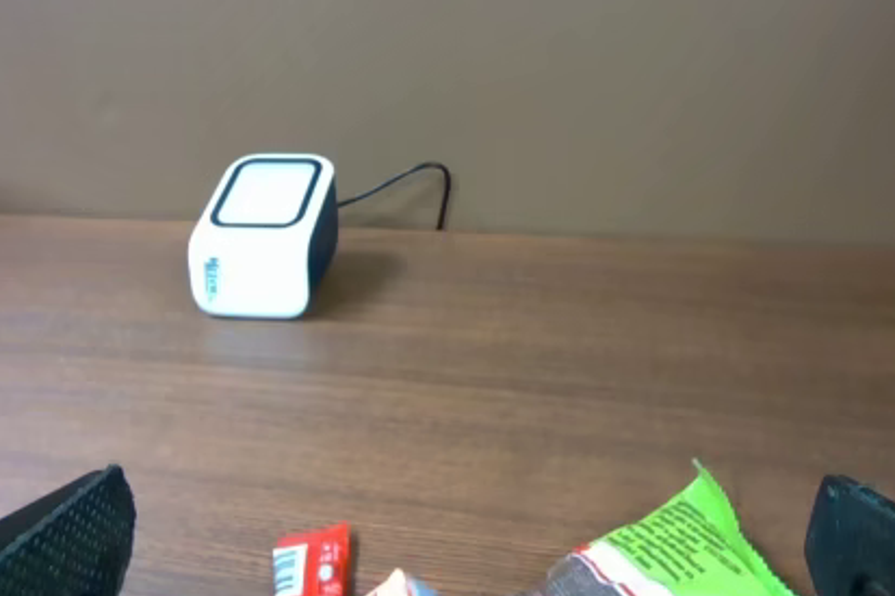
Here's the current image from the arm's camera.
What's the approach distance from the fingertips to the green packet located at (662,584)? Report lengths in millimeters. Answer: approx. 117 mm
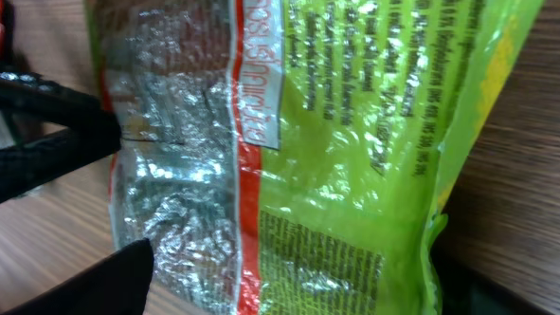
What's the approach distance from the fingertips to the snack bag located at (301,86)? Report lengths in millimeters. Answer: approx. 14 mm
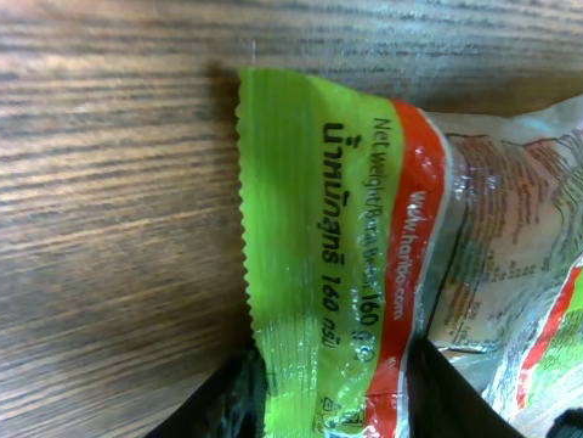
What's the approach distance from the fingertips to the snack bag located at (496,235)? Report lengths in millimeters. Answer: approx. 11 mm
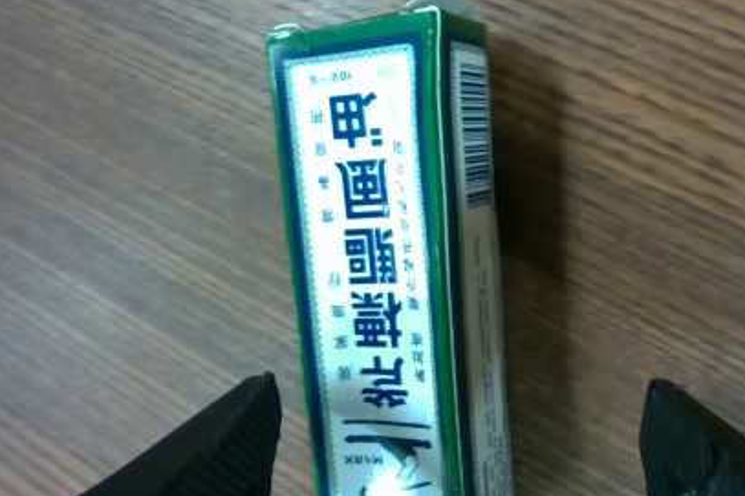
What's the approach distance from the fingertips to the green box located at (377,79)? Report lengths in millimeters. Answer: approx. 18 mm
